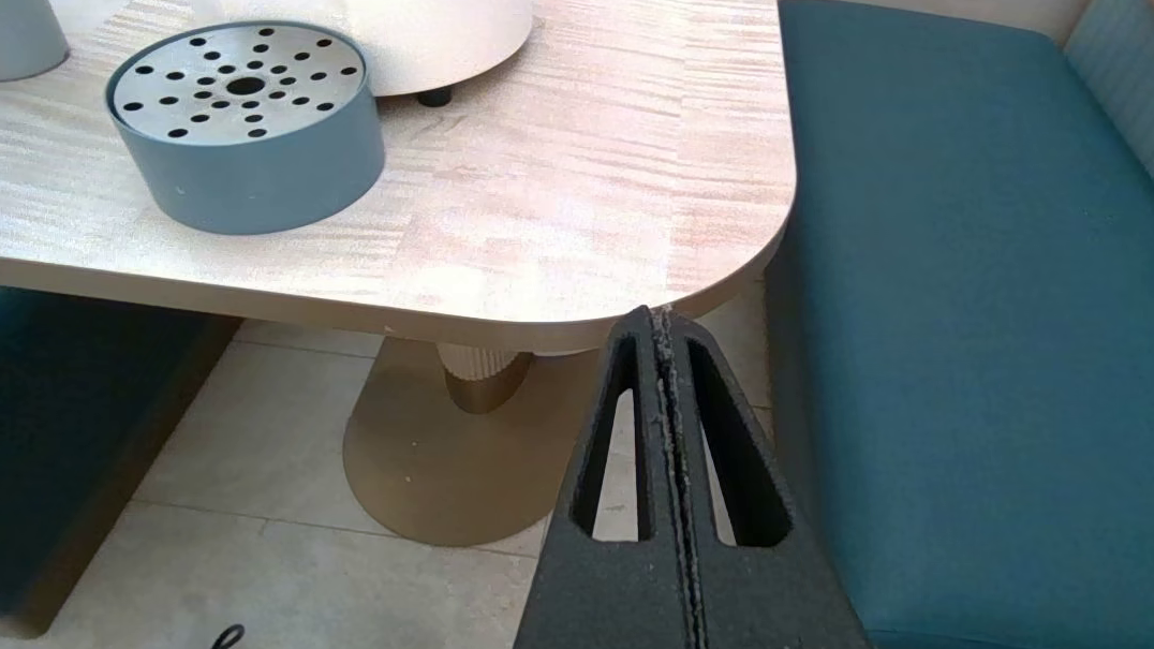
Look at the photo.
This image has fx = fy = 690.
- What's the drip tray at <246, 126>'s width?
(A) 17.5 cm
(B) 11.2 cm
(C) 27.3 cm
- (B) 11.2 cm
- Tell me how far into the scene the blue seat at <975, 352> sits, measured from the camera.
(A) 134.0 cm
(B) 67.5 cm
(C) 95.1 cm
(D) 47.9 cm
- (B) 67.5 cm
